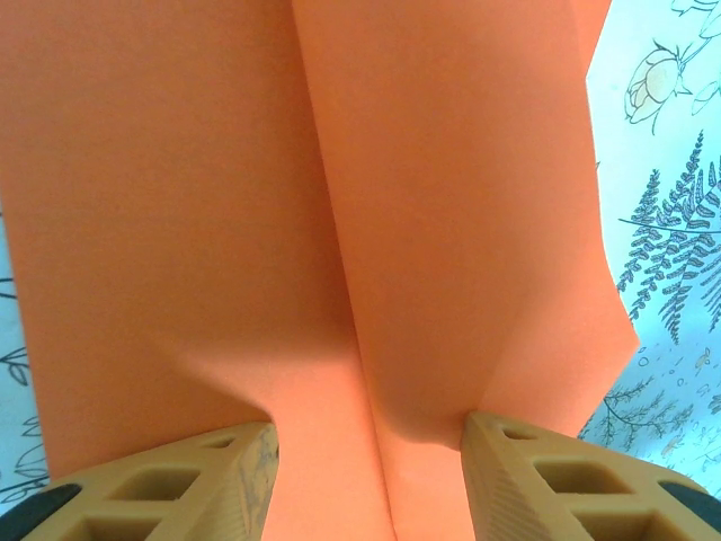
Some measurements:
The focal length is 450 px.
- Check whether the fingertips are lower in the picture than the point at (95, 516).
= no
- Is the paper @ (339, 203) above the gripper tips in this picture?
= yes
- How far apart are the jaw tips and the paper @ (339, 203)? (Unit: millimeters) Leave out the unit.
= 51
